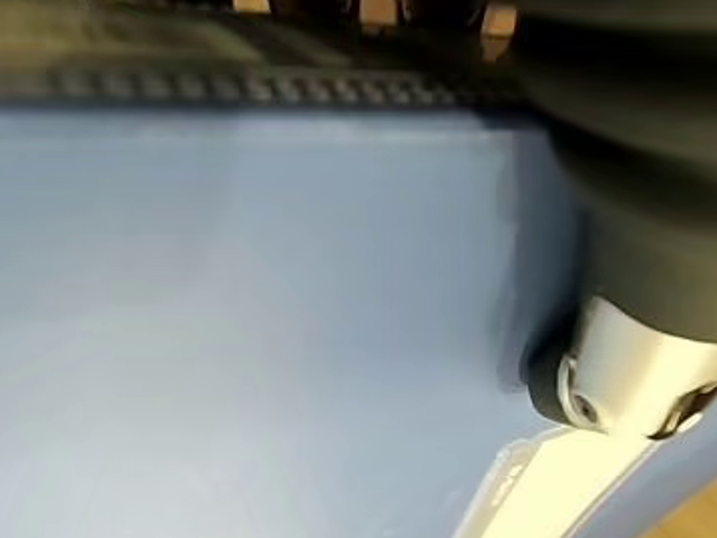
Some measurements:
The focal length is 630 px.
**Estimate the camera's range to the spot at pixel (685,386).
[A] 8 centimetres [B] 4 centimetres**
A

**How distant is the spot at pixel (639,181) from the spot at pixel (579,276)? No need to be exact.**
3 centimetres.

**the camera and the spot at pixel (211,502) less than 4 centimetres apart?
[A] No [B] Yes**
A

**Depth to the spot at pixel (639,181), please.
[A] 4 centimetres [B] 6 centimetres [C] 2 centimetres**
B

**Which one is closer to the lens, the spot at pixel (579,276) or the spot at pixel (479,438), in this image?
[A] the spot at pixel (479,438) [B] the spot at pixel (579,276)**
B

